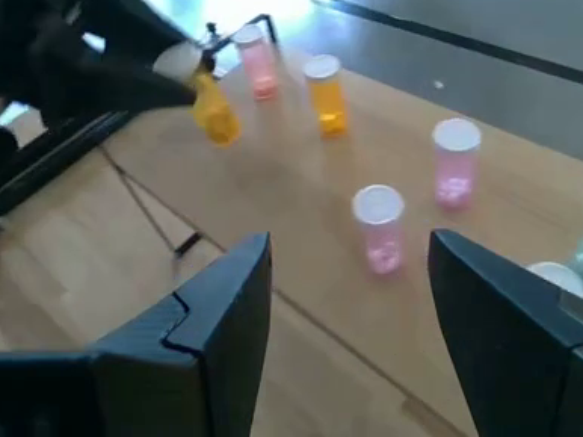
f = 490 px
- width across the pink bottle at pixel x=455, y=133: 0.02 meters
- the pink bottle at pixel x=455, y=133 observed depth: 0.29 meters
